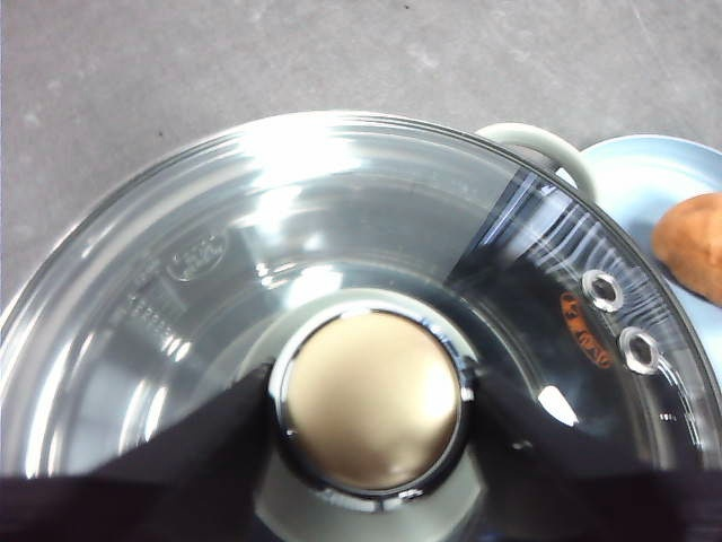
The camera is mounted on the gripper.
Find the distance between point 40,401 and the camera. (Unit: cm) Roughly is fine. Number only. 17
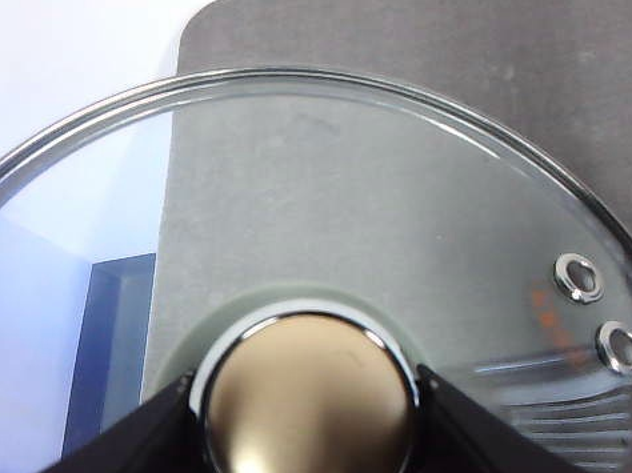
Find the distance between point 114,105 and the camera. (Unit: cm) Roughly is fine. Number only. 20
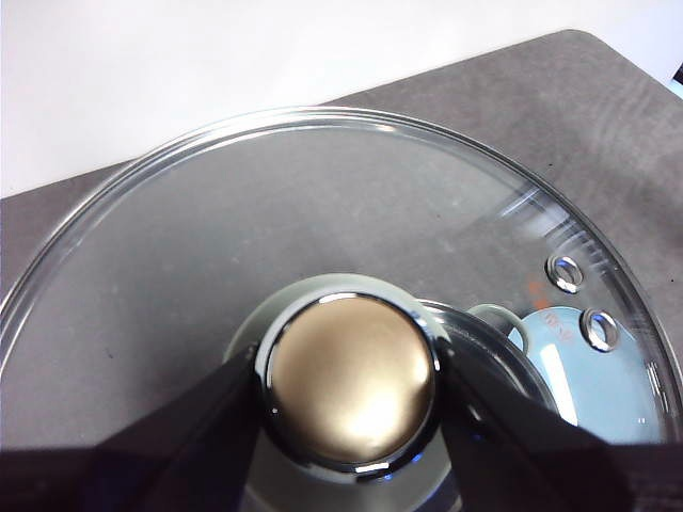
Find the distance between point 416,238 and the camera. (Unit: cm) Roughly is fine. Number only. 61
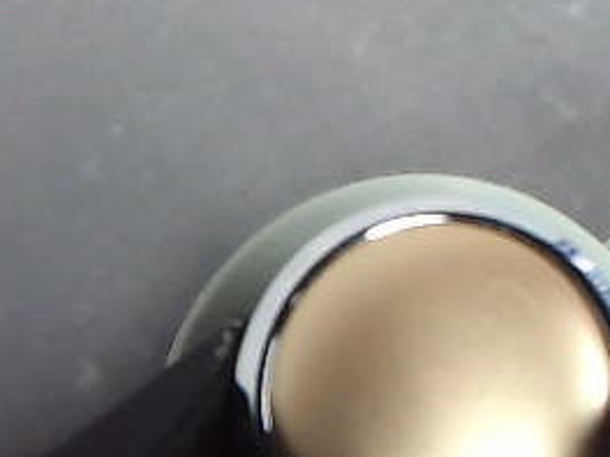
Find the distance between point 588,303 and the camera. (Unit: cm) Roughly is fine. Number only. 11
